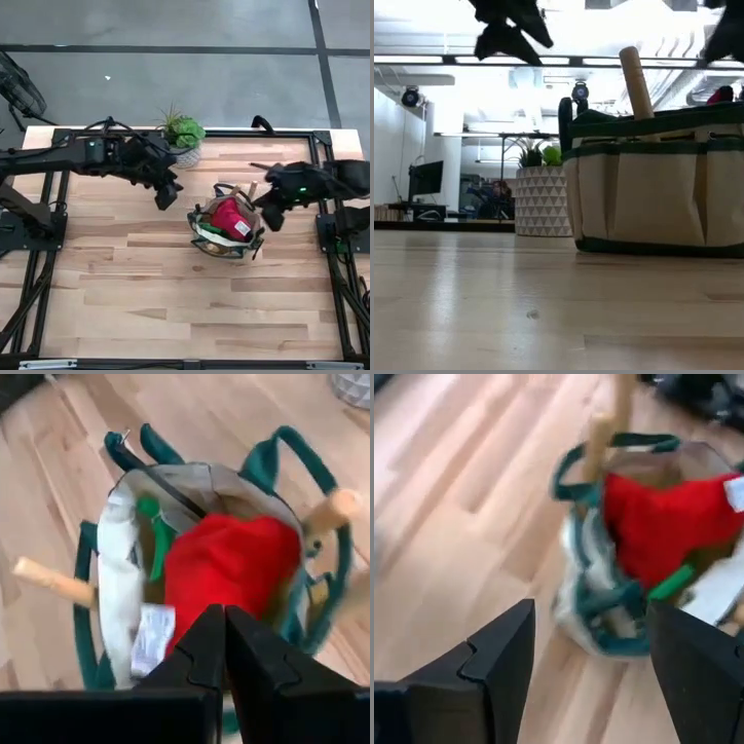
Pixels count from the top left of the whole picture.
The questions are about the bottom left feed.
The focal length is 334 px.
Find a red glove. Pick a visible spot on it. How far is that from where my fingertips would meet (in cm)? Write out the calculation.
Where the fingertips would meet: pixel (229, 616), depth: about 10.9 cm
Red glove: pixel (227, 564), depth: about 20.4 cm
Ahead = object depth - fingertip depth = 20.4 - 10.9 = 9.5 cm
Right of the fingertips: about 0.8 cm
Down from the fingertips: about -1.5 cm
Distance = sqrt(ahead^2 + right^2 + down^2) = sqrt(9.5^2 + 0.8^2 + (-1.5)^2) = 9.7 cm
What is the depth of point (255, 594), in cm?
21.0
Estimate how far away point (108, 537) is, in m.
0.25
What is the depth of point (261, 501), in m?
0.21
